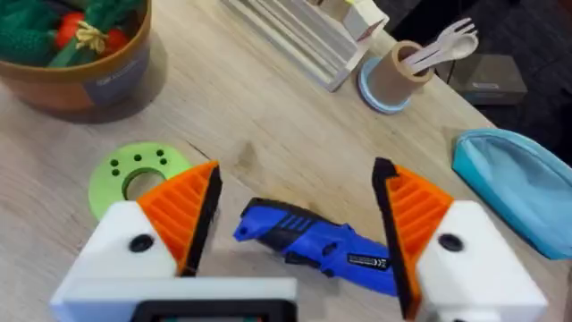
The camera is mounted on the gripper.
**Need the camera-distance difference: the slatted rack at (295, 31) minus the blue screwdriver at (317, 246). Use mm.**
86 millimeters

**Need the camera-distance difference: the blue pouch at (509, 170) minus the green disc at (135, 174). Use mm.**
113 millimeters

**Need the camera-distance difference: point (273, 227) minus point (234, 294). Use mm.**
209 millimeters

**Need the camera-distance difference: point (54, 215) minus point (186, 187). Use mm.**
119 millimeters

**Tell me the distance between the camera and point (149, 108). Use mm.**
329 millimeters

**Farther one, point (209, 41) or point (543, 80)?**
Point (543, 80)

**How long would a straight line from point (149, 108) to the blue screwdriver at (317, 246) be? Use mm.**
214 millimeters

